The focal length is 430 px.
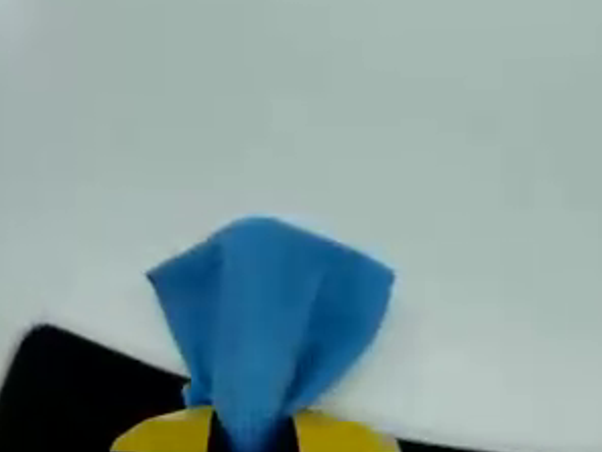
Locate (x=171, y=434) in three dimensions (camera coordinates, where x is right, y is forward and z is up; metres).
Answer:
(-0.027, 0.083, -0.046)

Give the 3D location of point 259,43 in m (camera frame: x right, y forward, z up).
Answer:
(-0.020, 0.218, 0.099)

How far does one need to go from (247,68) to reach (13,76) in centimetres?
17.6

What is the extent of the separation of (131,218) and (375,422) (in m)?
0.128

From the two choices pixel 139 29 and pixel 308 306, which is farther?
pixel 139 29

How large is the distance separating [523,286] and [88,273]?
0.576ft

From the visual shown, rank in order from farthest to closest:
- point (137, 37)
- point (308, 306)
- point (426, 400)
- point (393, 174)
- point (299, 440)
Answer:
point (137, 37) → point (393, 174) → point (426, 400) → point (308, 306) → point (299, 440)

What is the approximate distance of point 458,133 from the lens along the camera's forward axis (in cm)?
18.0

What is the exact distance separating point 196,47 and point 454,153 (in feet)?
0.490

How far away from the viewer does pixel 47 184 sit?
0.617 ft

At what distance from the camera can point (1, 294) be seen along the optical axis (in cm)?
16.2

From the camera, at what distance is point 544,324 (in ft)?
0.459

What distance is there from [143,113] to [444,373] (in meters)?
0.182

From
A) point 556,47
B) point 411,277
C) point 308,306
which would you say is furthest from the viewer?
point 556,47

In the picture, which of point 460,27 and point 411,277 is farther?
point 460,27

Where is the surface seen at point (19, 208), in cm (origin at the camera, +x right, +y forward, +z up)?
(-14.2, 18.3, 0.9)

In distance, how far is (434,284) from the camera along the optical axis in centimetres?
15.1

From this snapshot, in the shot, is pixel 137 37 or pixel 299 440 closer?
pixel 299 440

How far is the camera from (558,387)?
0.422ft

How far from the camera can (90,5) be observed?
0.265 metres

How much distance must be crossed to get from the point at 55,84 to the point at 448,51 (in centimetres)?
23.1

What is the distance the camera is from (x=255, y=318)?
0.348 feet

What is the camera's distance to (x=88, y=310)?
0.512ft
